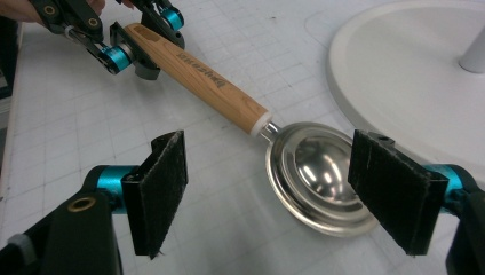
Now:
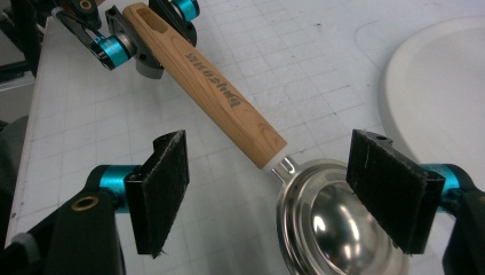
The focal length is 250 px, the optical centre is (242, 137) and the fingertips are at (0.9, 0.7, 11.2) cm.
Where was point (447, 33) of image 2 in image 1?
[379, 15]
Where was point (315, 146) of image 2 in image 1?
[274, 112]
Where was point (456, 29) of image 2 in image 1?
[386, 11]
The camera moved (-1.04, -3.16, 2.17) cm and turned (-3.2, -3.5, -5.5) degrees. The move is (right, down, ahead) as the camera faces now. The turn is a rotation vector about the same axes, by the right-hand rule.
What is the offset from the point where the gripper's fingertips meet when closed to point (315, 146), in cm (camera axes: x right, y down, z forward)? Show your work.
Match in image 1: (274, 112)
Lens distortion: small
With the camera's turn undone = (274, 112) rotated by (3.2, 3.5, 5.5) degrees = (293, 101)
Disparity in y = 101 - 146 = -45 px
Pixels from centre = 101 - 137 = -36 px
Depth = (focal length * move down - pixels from centre * move ahead) / disparity = (250 * (-3.16) - (-36) * 2.17) / (-45) = (-790 - (-78.12)) / (-45) = -711.88 / (-45) = 15.8 cm
Right of the camera = (x - centre x) * depth / focal length = (315 - 242) * 15.8 / 250 = 4.6 cm
Down from the camera = (y - centre y) * depth / focal length = (146 - 137) * 15.8 / 250 = 0.6 cm
Offset = (right, down, depth) - fingertips = (4.6, 0.6, 15.8) - (0.9, 0.7, 11.2) = (3.7, -0.1, 4.6) cm
Would closing now pinch that exact spot? no
